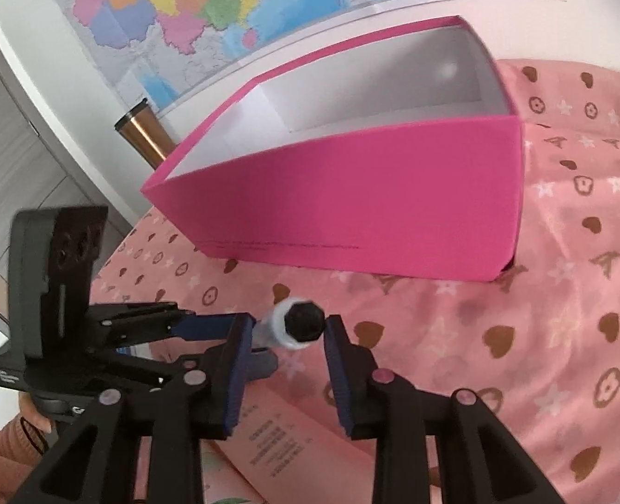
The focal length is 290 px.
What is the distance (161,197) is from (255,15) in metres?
0.30

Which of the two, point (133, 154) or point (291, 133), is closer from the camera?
point (291, 133)

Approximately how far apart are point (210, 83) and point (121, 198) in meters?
1.11

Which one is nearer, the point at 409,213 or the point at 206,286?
the point at 409,213

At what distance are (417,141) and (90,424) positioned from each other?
139mm

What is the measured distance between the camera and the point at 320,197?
146mm

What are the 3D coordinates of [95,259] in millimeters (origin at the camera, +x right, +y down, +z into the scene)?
(-141, 5, 149)

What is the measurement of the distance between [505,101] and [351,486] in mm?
174

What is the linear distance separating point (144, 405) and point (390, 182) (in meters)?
0.12

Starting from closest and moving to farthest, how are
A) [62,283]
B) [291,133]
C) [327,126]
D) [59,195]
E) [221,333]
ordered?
[62,283]
[221,333]
[327,126]
[291,133]
[59,195]

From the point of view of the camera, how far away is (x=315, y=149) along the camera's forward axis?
121 mm

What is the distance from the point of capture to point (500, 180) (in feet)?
0.30

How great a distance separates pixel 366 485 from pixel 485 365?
0.08 m

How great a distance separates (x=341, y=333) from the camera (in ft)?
0.34

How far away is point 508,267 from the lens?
5.23 inches

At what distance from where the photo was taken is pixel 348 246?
0.17m

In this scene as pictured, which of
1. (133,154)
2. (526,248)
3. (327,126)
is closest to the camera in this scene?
(526,248)

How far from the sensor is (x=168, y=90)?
0.49 m

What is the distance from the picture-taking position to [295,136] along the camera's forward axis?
39.0 cm

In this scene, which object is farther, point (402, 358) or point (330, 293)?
point (330, 293)

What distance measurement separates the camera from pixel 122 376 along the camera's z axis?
108 mm

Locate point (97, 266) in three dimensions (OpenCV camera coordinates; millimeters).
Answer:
(-1092, 77, 1173)

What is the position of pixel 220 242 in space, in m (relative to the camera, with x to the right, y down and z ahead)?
(-0.081, -0.008, 0.250)
